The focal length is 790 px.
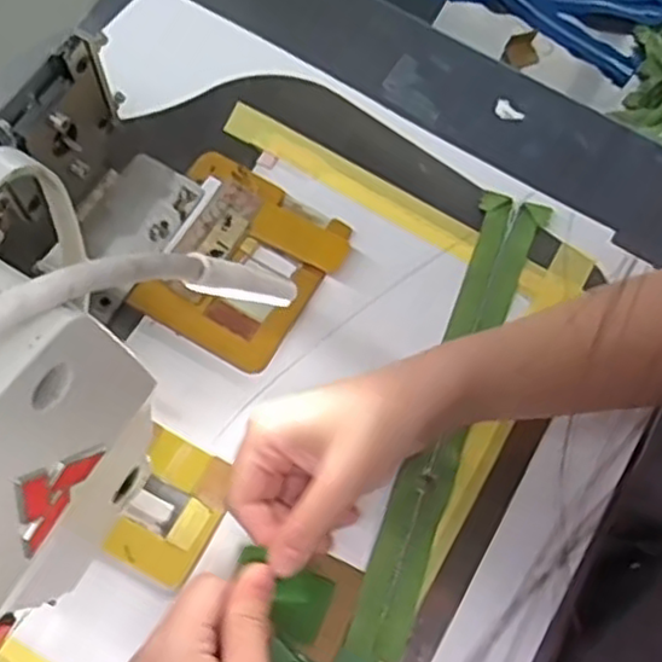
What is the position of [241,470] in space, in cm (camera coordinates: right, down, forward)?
(-4.2, 6.5, 37.2)

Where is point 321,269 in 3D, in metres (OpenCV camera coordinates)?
(-0.006, -0.037, 0.485)

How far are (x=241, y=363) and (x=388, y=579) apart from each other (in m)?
0.15

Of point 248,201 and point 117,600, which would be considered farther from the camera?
point 248,201

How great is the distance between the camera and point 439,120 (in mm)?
537

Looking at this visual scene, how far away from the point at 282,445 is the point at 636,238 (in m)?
0.29

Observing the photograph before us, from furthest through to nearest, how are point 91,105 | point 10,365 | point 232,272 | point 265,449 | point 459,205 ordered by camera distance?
point 459,205, point 91,105, point 265,449, point 232,272, point 10,365

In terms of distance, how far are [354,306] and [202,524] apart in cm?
15.8

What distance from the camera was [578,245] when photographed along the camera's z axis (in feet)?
1.67

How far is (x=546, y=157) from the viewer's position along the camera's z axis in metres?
0.53

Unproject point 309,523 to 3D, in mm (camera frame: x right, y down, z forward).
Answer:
(-10, 89, 366)

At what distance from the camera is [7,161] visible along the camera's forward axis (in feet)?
0.70

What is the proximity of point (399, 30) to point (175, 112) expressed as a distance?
17.4 cm

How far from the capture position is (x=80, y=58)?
41.9cm

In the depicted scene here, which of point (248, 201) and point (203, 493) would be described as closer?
point (203, 493)

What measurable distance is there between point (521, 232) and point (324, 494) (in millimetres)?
233

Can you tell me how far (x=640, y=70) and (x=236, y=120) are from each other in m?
0.58

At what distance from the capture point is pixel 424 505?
0.44 metres

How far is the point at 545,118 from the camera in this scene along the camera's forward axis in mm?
544

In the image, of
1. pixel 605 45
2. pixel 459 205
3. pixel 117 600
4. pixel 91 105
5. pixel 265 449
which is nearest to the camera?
pixel 265 449

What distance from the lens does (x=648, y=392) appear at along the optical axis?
0.40 m

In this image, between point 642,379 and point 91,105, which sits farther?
point 91,105

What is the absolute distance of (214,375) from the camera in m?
0.46
